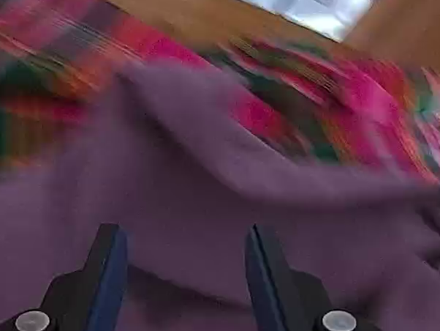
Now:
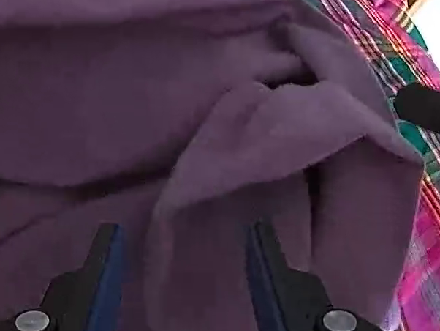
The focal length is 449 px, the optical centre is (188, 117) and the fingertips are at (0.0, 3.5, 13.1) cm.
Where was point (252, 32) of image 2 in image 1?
[419, 217]
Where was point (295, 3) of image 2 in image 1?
out of view
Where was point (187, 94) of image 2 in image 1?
[370, 261]
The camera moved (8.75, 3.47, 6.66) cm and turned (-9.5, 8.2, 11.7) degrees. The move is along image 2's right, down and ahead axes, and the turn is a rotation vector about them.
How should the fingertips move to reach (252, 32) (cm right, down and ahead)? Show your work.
Match in image 1: (419, 217)
Lens distortion: too large to triangulate
Depth: about 23.4 cm
Right of the camera = (x - centre x) * depth / focal length = (252 - 188) * 23.4 / 449 = 3.3 cm
Down from the camera = (y - centre y) * depth / focal length = (32 - 117) * 23.4 / 449 = -4.4 cm
Offset = (right, down, depth) - fingertips = (3.3, -4.4, 23.4) - (0.0, 3.5, 13.1) = (3.3, -7.9, 10.3) cm
Between the fingers? no
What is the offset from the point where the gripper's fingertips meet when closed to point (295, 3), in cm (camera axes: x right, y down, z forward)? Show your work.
Match in image 1: out of view, so can't triangulate
Depth: about 24.1 cm
Right of the camera: about 6.0 cm
Down from the camera: about -6.4 cm
Offset = (right, down, depth) - fingertips = (6.0, -6.4, 24.1) - (0.0, 3.5, 13.1) = (6.0, -9.9, 11.0) cm
Between the fingers? no
